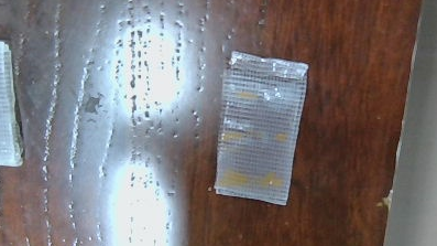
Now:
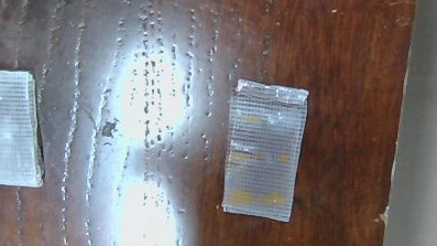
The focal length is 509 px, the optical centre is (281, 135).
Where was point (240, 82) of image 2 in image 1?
[234, 54]
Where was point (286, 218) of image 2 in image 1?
[283, 202]
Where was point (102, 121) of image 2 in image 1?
[86, 96]
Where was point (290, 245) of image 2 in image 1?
[287, 230]
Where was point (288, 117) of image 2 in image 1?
[286, 93]
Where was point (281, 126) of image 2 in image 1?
[278, 102]
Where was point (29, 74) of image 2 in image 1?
[4, 44]
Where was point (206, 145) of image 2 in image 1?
[197, 122]
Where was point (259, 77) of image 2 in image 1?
[254, 49]
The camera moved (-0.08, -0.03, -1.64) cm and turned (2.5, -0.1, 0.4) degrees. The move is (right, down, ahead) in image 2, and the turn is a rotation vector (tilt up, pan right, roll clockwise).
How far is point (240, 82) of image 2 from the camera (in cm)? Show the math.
In image 1: (234, 54)
Lens distortion: small
Corrected for the turn = (234, 54) rotated by (-2.5, 0.1, -0.4) degrees = (235, 77)
Parallax in x = 235 - 240 = -5 px, too small to triangulate
Estimated depth ≈ 22.2 cm
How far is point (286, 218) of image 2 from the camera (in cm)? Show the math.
In image 1: (283, 202)
Lens distortion: small
Corrected for the turn = (283, 202) rotated by (-2.5, 0.1, -0.4) degrees = (284, 225)
Parallax in y = 225 - 218 = 7 px, too small to triangulate
Estimated depth ≈ 23.4 cm
